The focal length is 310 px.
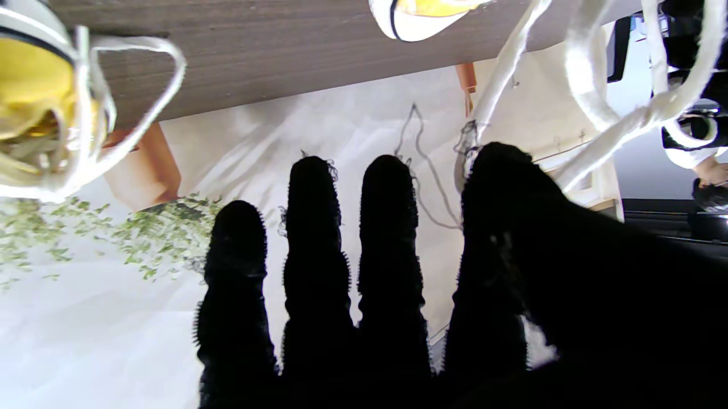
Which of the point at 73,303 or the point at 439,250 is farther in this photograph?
the point at 439,250

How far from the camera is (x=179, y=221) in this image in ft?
1.460

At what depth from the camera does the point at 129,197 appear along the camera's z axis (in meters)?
0.414

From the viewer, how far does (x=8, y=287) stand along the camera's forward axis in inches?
13.91

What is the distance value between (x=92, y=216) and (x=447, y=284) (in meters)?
0.674

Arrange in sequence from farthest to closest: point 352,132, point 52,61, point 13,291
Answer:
1. point 352,132
2. point 13,291
3. point 52,61

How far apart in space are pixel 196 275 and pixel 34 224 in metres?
0.191

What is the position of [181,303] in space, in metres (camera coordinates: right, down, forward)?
(-0.259, 0.135, 0.444)

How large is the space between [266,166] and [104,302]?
0.286 m

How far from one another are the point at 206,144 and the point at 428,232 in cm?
47.7

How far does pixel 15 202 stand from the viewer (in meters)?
0.356

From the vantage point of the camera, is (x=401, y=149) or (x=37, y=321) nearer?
(x=37, y=321)

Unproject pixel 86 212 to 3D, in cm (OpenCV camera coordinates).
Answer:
(-34.9, 0.3, 39.0)

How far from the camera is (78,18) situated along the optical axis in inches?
5.89

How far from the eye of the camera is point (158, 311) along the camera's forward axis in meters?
0.430

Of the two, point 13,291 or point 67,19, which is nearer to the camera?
point 67,19

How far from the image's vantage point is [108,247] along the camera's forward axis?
40.2 centimetres

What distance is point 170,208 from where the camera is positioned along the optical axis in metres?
0.440

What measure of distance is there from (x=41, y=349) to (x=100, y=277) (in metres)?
0.099

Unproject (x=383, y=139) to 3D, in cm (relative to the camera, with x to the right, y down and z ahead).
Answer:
(4.5, -14.3, 63.3)

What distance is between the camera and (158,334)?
429 millimetres

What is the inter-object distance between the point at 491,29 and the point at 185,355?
64.0 cm

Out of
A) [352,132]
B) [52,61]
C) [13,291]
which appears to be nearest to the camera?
[52,61]
